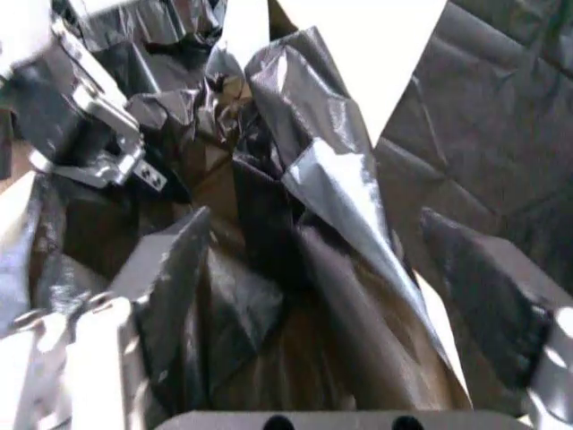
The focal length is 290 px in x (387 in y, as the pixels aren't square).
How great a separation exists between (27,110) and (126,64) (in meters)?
0.564

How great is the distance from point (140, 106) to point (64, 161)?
68mm

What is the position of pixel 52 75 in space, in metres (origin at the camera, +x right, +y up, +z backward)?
(-0.113, 0.052, -0.142)

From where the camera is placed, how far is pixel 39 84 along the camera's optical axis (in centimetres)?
14.0

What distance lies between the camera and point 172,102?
21.4cm

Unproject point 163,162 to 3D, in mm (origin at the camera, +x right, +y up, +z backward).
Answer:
(-90, 31, -218)

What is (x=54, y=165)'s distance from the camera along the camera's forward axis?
0.150m

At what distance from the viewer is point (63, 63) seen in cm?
14.8

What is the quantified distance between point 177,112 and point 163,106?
0.011 meters

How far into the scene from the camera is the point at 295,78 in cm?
14.6

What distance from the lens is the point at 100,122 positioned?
0.159 m

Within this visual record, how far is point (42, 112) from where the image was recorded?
0.466ft

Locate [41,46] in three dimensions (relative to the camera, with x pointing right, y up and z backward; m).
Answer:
(-0.118, 0.063, -0.142)

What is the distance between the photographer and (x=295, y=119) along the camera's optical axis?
137mm

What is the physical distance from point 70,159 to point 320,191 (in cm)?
13.5

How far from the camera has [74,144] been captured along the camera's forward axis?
0.152 metres
